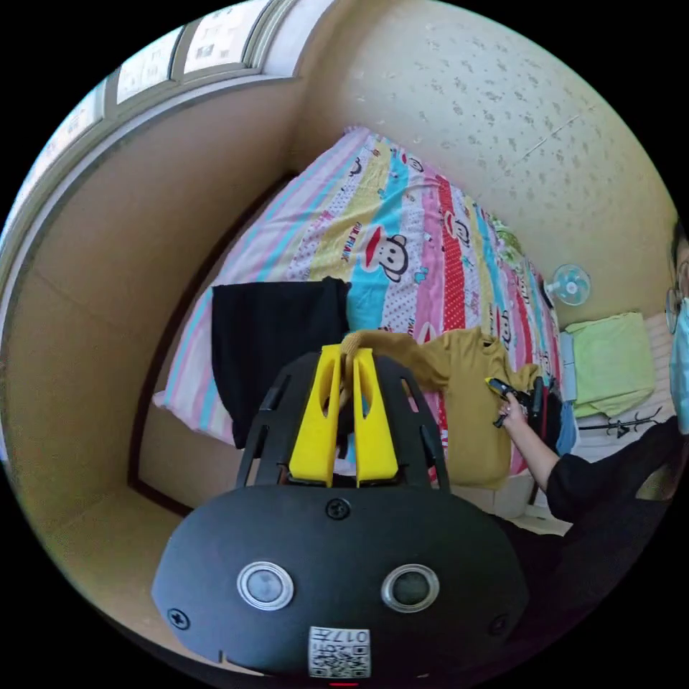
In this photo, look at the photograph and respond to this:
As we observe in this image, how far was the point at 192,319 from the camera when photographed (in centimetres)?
35.2

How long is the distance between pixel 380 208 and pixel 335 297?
0.46m

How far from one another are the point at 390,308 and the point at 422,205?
0.61 metres

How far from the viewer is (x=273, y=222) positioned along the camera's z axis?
0.46 metres

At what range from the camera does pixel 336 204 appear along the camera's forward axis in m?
0.54

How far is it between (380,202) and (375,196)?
0.119ft

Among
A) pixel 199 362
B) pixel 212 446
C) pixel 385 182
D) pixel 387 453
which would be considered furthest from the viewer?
pixel 212 446

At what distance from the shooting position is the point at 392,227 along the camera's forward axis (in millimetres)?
605

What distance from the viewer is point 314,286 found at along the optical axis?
408 mm

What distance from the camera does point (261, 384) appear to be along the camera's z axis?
35.0cm

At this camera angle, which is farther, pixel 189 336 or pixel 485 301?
pixel 485 301

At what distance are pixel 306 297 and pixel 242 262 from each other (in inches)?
7.52

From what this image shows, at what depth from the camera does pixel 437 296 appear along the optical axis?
62.0cm

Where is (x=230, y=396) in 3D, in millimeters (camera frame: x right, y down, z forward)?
(-217, 83, 330)

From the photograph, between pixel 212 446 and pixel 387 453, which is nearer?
pixel 387 453

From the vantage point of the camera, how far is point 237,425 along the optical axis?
32.1 cm

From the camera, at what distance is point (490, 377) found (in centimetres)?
59.5

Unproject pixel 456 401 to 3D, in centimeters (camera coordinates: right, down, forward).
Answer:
(32.5, 15.0, 54.7)

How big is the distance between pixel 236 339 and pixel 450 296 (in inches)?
26.10

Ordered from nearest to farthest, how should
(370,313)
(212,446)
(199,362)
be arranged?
(199,362)
(370,313)
(212,446)

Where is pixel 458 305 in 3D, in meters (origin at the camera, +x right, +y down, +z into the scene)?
(0.391, -0.163, 0.646)

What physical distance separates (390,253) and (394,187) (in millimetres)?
422

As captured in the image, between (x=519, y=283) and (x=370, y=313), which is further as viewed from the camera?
(x=519, y=283)
